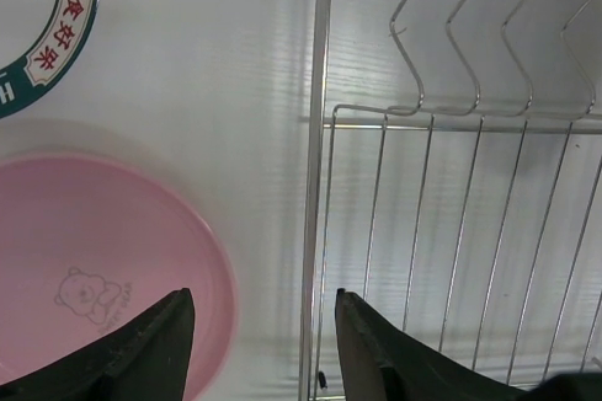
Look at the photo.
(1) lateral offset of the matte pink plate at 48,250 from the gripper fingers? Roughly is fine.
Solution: Approximately 0.14 metres left.
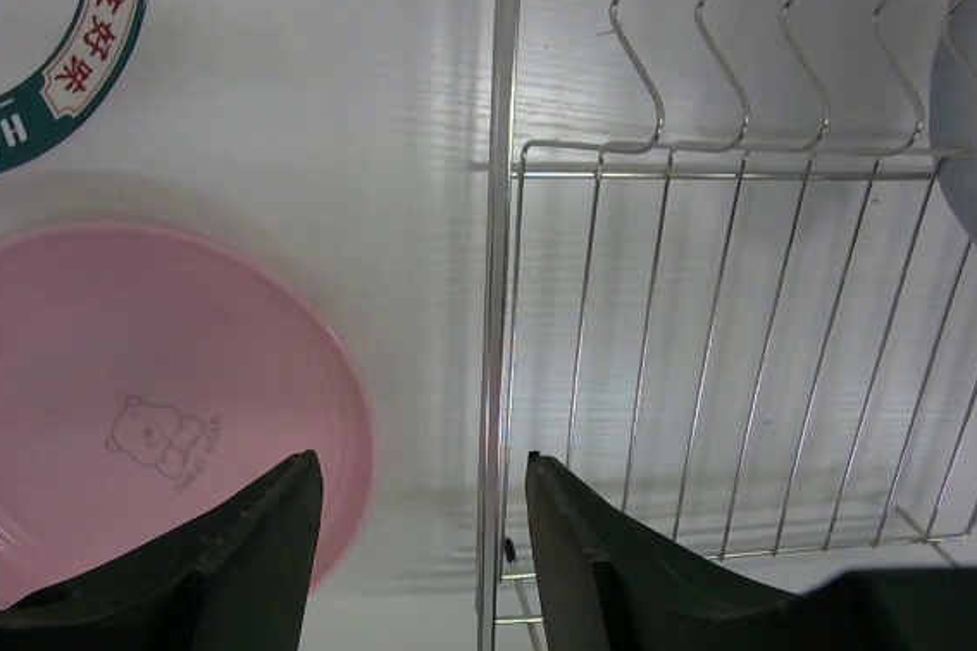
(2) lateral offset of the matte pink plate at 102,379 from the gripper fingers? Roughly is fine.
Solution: Approximately 0.14 metres left.
